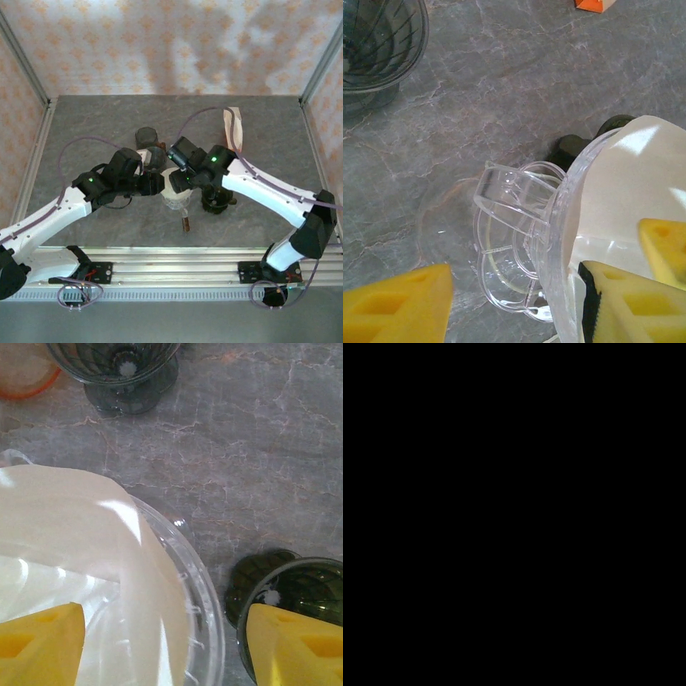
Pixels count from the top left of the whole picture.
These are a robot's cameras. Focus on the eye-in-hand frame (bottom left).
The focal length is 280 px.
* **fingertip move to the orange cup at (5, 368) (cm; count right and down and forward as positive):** (-16, -8, 24)
